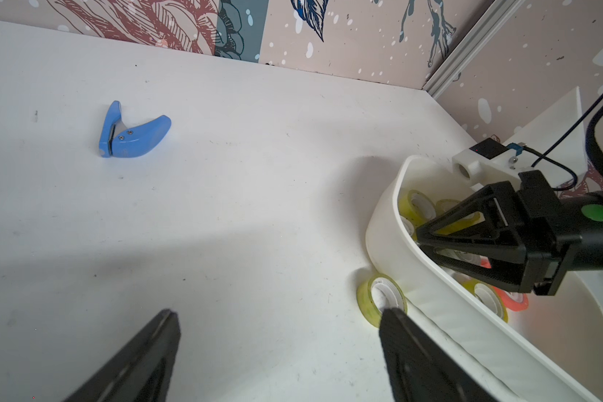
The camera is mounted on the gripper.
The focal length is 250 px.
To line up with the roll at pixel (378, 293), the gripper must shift right.
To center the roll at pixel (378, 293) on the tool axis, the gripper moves 0.097 metres to the right and 0.117 metres down.
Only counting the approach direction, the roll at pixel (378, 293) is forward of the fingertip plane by 0.107 metres.
